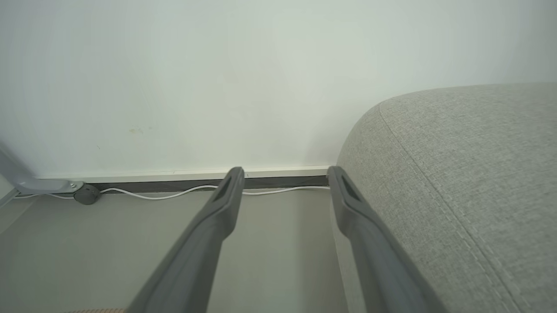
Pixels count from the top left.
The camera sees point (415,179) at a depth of 0.17 meters.
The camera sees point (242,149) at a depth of 0.51 meters.
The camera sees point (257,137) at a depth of 0.49 meters.
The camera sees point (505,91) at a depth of 0.20 meters.
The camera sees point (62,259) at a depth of 0.44 meters.
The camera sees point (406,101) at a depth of 0.24 meters.
